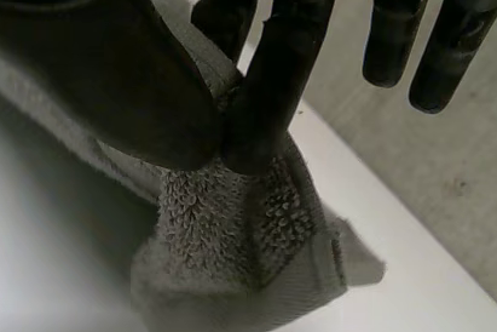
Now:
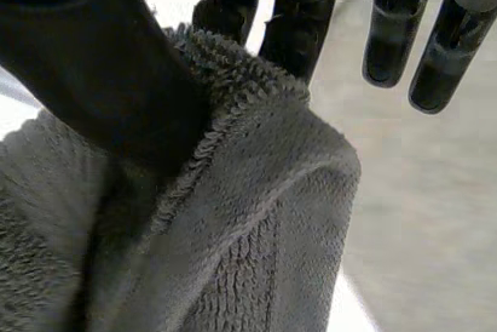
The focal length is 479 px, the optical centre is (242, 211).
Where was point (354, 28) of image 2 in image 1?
out of view
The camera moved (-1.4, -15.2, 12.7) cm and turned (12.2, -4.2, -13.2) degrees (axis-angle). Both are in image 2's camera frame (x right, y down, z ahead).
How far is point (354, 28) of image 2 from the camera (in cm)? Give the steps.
In image 1: out of view, so can't triangulate
Depth by eye: about 81.9 cm
